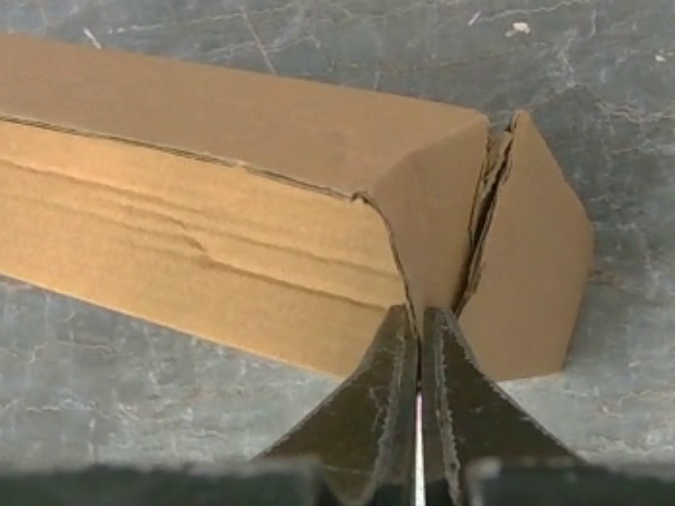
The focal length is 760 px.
**What is the depth value of the point at (68, 315)? [centimetres]**
43.0cm

**Check whether the distance from the camera to the point at (658, 18) is below 10cm.**
No

**Less than 30cm between the lens and the point at (113, 317)?**
No

**Which object has the greater depth, the point at (360, 168) or the point at (175, 16)?**
The point at (175, 16)

